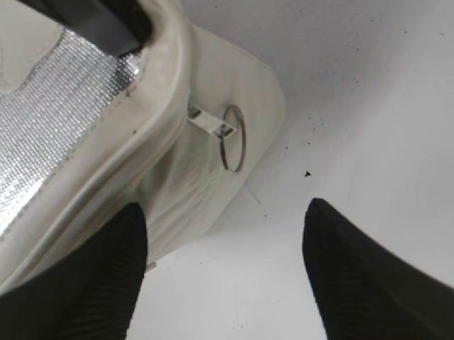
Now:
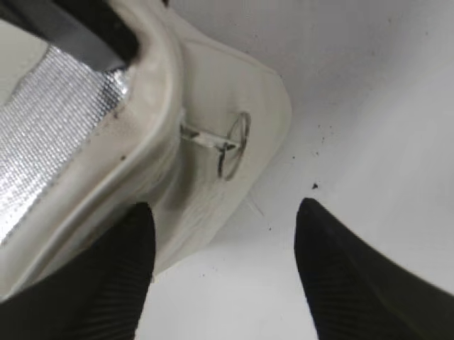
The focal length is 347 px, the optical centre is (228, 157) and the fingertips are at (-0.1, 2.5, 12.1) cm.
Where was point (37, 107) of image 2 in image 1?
[52, 90]
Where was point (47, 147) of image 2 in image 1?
[62, 126]
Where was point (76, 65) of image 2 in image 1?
[90, 50]
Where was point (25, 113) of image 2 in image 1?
[39, 96]
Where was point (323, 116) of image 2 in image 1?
[314, 109]
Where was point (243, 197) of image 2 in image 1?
[240, 186]
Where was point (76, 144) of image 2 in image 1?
[91, 121]
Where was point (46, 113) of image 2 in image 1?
[61, 95]
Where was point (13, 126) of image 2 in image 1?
[28, 108]
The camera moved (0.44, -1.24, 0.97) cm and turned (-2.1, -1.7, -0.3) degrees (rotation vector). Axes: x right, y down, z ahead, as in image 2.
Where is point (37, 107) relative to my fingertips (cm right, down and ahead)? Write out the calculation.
In image 1: (52, 90)
Lens distortion: small
Corrected for the turn = (52, 90) rotated by (2.1, 1.7, 0.3) degrees = (64, 77)
Parallax in y = 77 - 107 = -30 px
Pixels from centre = 77 - 157 = -80 px
Depth = (focal length · move down - pixels from centre · move ahead) / parallax = (347 · (-1.24) - (-80) · 0.97) / (-30) = (-430.28 - (-77.6)) / (-30) = -352.68 / (-30) = 11.8 cm
Right of the camera = (x - centre x) · depth / focal length = (37 - 228) · 11.8 / 347 = -6.5 cm
Down from the camera = (y - centre y) · depth / focal length = (107 - 157) · 11.8 / 347 = -1.7 cm
From the fingertips = (right, down, depth) - fingertips = (-6.5, -1.7, 11.8) - (-0.1, 2.5, 12.1) = (-6.4, -4.2, -0.3) cm
If I closed now, would that point be between the fingertips? no
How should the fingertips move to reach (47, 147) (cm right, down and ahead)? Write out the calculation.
In image 1: (62, 126)
Lens distortion: small
Corrected for the turn = (62, 126) rotated by (2.1, 1.7, 0.3) degrees = (74, 113)
Parallax in y = 113 - 147 = -34 px
Pixels from centre = 113 - 157 = -44 px
Depth = (focal length · move down - pixels from centre · move ahead) / parallax = (347 · (-1.24) - (-44) · 0.97) / (-34) = (-430.28 - (-42.68)) / (-34) = -387.6 / (-34) = 11.4 cm
Right of the camera = (x - centre x) · depth / focal length = (47 - 228) · 11.4 / 347 = -5.9 cm
Down from the camera = (y - centre y) · depth / focal length = (147 - 157) · 11.4 / 347 = -0.3 cm
From the fingertips = (right, down, depth) - fingertips = (-5.9, -0.3, 11.4) - (-0.1, 2.5, 12.1) = (-5.8, -2.8, -0.7) cm
If I closed now, would that point be between the fingertips? no
